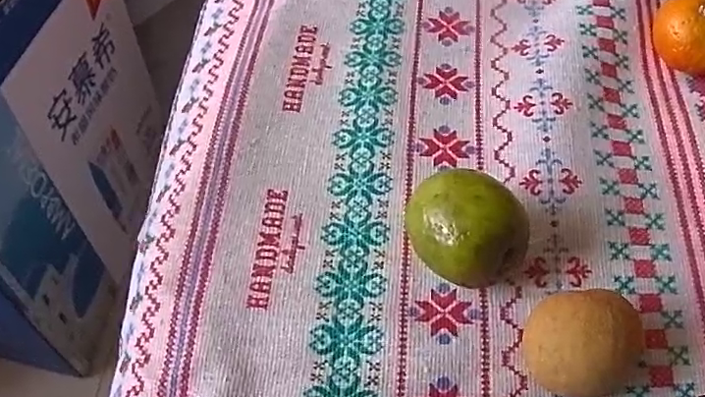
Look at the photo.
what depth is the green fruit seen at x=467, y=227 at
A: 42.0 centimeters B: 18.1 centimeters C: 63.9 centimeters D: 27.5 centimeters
B
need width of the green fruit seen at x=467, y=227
2.8 centimeters
